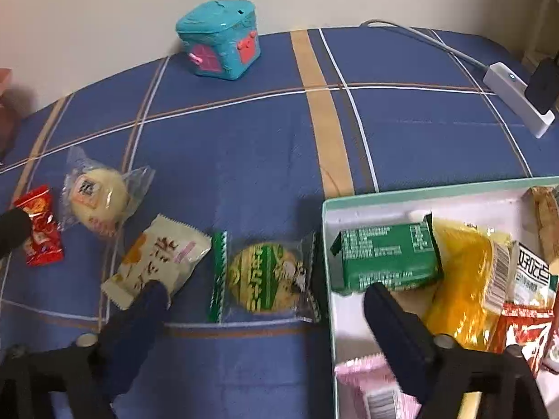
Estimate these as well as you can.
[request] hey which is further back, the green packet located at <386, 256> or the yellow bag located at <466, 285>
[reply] green packet
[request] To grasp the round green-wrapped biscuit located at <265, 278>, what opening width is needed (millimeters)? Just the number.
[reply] 51
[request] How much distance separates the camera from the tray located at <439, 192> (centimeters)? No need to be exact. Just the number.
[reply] 18
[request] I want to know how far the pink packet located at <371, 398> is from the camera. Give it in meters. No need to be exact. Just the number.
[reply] 0.12
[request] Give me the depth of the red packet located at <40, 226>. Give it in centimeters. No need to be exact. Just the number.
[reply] 23
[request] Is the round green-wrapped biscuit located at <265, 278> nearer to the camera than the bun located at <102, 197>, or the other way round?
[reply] round green-wrapped biscuit
